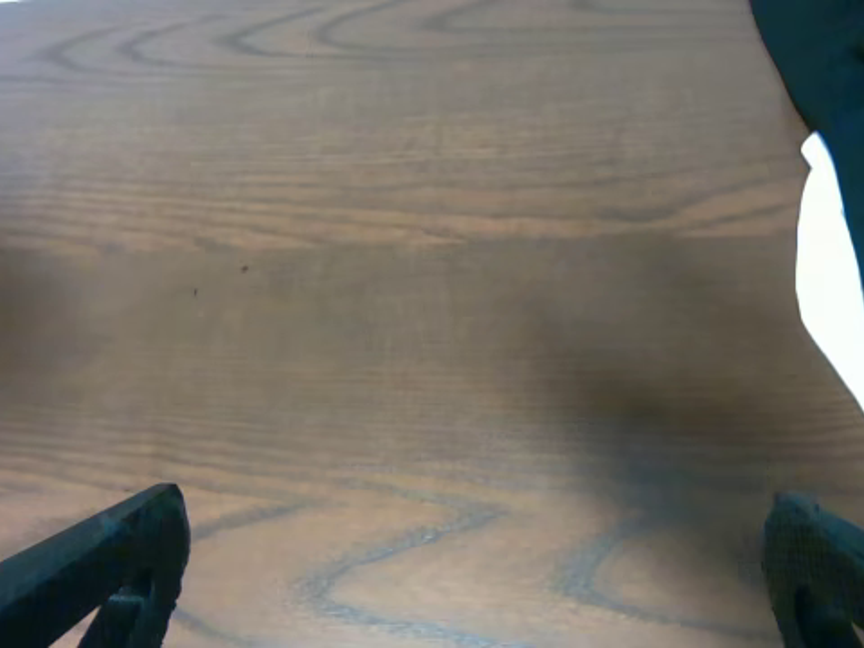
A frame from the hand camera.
> lateral offset of the white cloth at pixel column 828, row 287 from the gripper fingers (cm)?
Right by 21.2 centimetres.
> I need the approach-axis distance from the fingertips to the white cloth at pixel column 828, row 287. Give it in cm.
25.5 centimetres.
